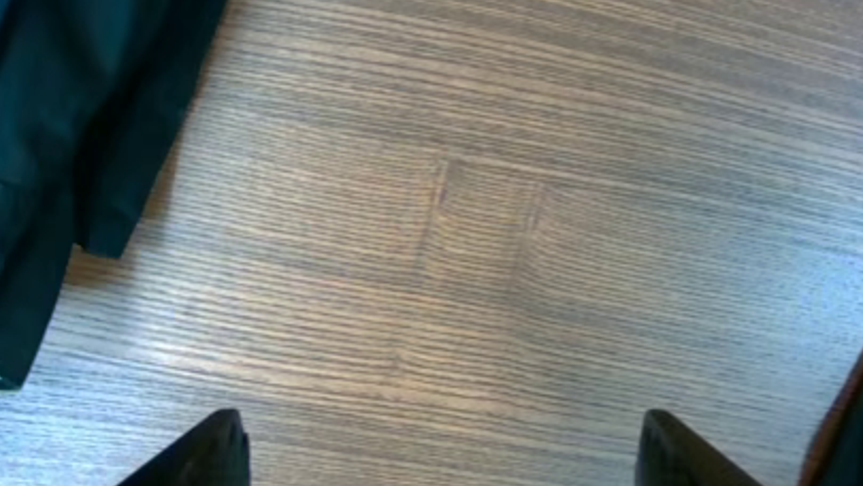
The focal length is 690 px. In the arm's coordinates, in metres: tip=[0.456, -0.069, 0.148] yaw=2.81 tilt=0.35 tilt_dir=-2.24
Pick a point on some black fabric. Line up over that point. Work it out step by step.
Black fabric: pixel (75, 109)
Spot straight below the gripper: (393, 238)
Error right in the image ≈ -0.086 m
Error up in the image ≈ 0.045 m
Image right, in the arm's axes = (cos(yaw), sin(yaw)) = (cos(2.81), sin(2.81)) = (-0.946, 0.326)
Image up, in the arm's axes = (-sin(yaw), cos(yaw)) = (-0.326, -0.946)
Move = error right × image right + error up × image up = -0.086 × (-0.946, 0.326) + 0.045 × (-0.326, -0.946) = (0.067, -0.071) m
Target = tip + move = (0.456, -0.069) + (0.067, -0.071) = (0.523, -0.140) m
Length of the move = √(0.067² + (-0.071)²) = 0.098 m
Lined up before the move (within 0.02 m)? 0.098 ≥ 0.02, so no
